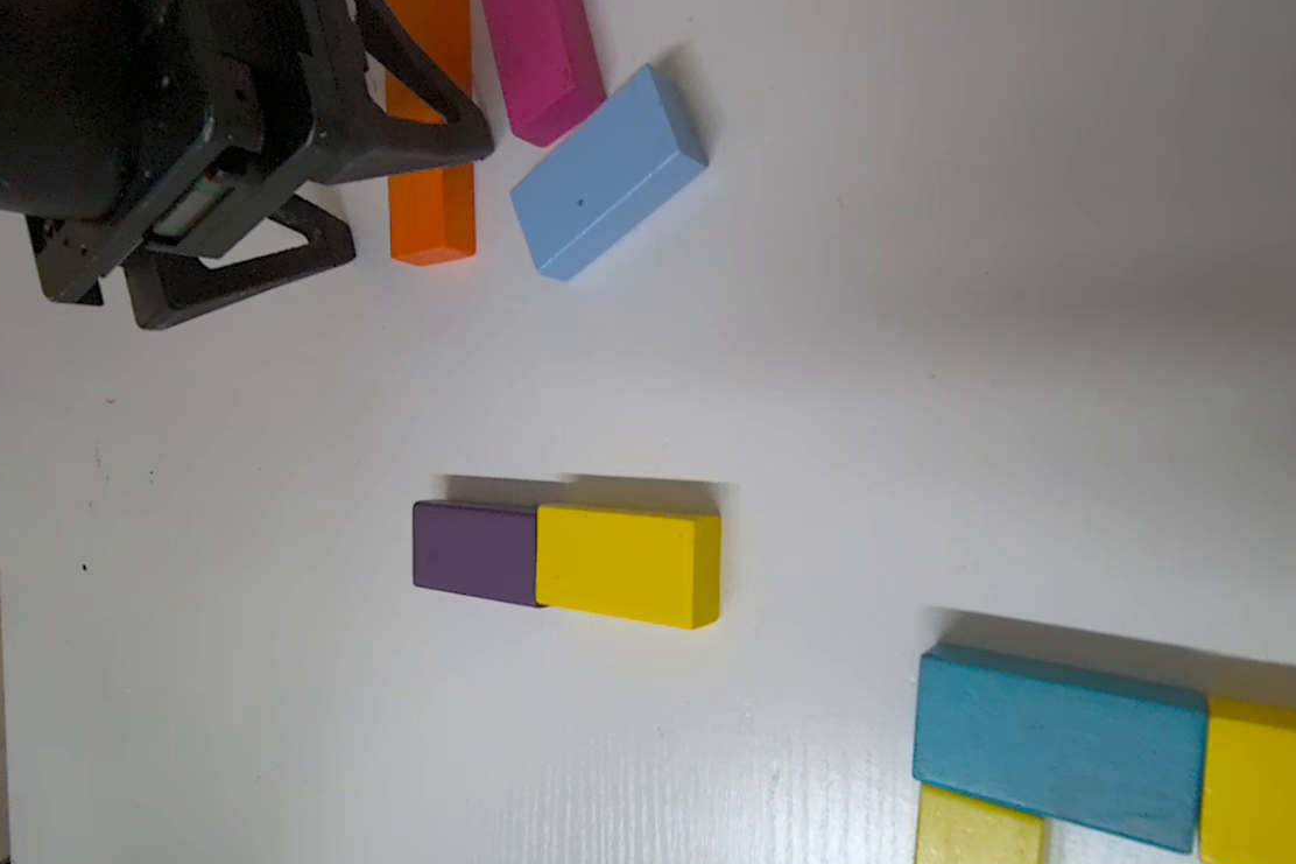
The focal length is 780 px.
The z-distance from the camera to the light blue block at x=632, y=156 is 22.1 centimetres.
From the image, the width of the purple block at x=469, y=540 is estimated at 2.8 centimetres.
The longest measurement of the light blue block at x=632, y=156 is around 6.0 centimetres.
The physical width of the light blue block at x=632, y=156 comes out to 3.3 centimetres.
